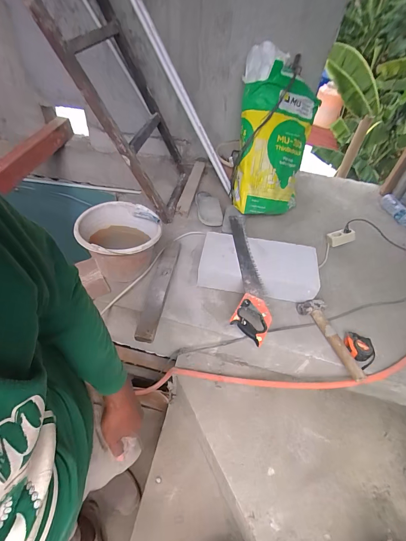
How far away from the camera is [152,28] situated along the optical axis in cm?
104.9

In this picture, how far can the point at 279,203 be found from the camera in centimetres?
128.8

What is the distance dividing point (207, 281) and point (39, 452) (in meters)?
0.831

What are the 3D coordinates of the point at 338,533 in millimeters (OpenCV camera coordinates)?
(359, 698, 757)

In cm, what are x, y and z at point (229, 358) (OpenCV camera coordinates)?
(9.6, 32.1, 104.1)

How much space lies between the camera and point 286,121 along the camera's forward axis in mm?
1155

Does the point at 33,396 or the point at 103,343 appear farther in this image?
the point at 103,343

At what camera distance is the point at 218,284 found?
3.444 feet

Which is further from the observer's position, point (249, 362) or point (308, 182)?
point (308, 182)

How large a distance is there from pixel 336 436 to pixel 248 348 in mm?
382

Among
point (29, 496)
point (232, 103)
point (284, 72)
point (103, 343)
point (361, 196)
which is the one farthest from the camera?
point (361, 196)

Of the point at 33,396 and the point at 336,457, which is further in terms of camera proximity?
the point at 336,457

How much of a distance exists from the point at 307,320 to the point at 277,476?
0.482 m

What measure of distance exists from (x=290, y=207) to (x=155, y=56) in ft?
2.759

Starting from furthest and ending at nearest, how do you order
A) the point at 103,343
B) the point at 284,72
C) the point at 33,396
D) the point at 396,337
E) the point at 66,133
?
the point at 66,133
the point at 284,72
the point at 396,337
the point at 103,343
the point at 33,396

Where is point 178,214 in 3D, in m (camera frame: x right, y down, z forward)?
(-0.112, -0.259, 1.320)

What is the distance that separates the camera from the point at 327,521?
0.773m

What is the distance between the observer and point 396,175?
1388 mm

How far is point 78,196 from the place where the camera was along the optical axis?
6.539 feet

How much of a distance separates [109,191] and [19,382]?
1929 millimetres

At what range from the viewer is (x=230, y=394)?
0.977 metres

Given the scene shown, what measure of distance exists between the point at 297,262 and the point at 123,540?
1.137m

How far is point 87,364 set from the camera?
42.6 centimetres
